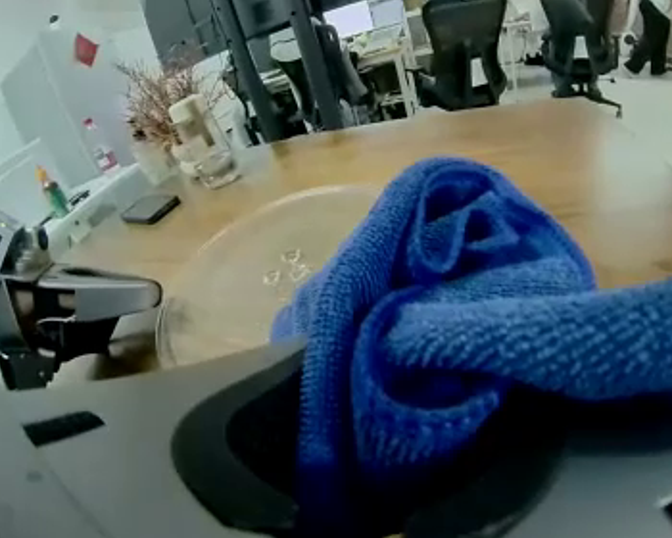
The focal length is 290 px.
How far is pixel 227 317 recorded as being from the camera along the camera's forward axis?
0.250 meters

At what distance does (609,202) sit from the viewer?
0.184 m

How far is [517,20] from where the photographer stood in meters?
1.596

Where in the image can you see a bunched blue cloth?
(517, 300)

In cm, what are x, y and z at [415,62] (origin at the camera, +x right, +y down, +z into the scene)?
(74.7, -199.2, 227.7)

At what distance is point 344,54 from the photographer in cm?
155.8

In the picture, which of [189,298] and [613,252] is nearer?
[613,252]

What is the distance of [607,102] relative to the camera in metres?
1.426

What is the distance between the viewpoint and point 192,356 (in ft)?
0.753

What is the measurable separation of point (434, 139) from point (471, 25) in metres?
1.360

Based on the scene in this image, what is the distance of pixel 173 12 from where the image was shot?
70.3cm

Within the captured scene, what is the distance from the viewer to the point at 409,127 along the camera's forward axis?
1.428 ft

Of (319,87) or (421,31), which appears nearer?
(319,87)

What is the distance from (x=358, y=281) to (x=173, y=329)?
24.1 centimetres

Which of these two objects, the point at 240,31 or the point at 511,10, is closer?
the point at 240,31

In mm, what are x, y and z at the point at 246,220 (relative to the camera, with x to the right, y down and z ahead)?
(-112, -58, 357)

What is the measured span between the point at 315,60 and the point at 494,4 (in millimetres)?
1253

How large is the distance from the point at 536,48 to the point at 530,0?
107.8 centimetres
